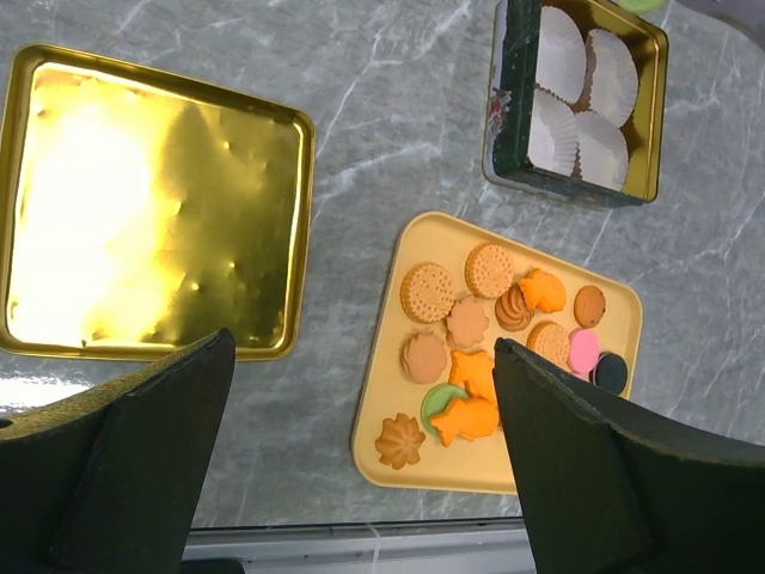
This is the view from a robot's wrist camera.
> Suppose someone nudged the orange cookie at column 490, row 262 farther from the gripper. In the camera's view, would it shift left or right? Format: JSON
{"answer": "right"}
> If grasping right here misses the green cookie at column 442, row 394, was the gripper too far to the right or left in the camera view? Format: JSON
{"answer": "left"}
